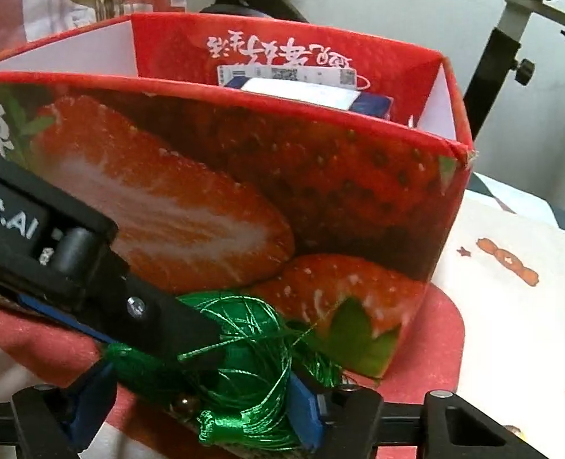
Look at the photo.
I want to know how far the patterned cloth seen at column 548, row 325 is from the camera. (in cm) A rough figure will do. 25 cm
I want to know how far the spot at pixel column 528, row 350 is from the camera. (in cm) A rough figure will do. 23 cm
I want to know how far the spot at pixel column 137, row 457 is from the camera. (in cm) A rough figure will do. 16 cm
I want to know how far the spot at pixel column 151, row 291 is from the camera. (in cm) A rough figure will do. 12 cm
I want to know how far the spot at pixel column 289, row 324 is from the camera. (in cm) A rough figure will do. 20 cm
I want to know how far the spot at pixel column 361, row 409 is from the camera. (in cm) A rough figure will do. 9 cm
